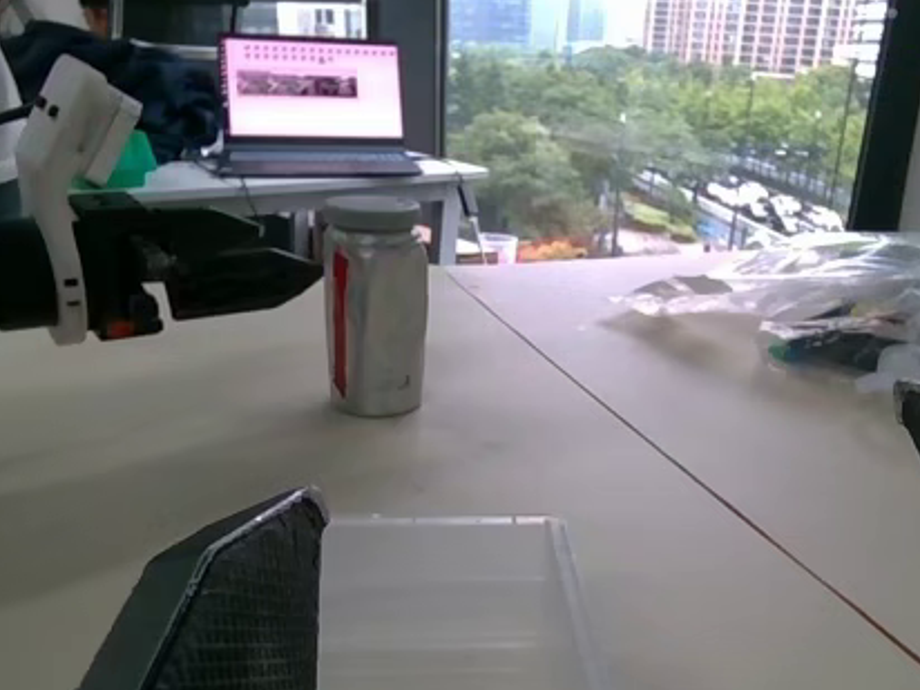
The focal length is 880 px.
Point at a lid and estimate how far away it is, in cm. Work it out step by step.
Position in the image: (349, 213)
Opposite edges: (324, 214), (418, 214)
Apparent span = 418 - 324 = 94 px
Real span ≈ 4.7 cm
Distance = focal length * real span / apparent span = 880 * 4.7 / 94 = 44.0 cm
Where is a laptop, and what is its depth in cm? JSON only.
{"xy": [309, 103], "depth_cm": 146.8}
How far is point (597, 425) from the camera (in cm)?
50.0
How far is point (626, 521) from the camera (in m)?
0.40
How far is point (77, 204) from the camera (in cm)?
36.4
